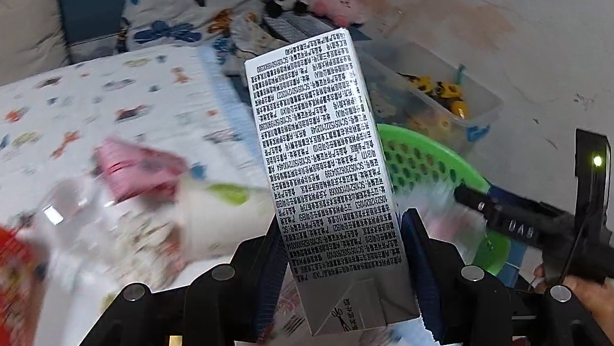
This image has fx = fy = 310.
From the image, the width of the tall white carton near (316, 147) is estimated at 4.1 cm.
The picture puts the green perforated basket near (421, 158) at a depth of 49.1 cm.
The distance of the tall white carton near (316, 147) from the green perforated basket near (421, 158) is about 41.0 cm.
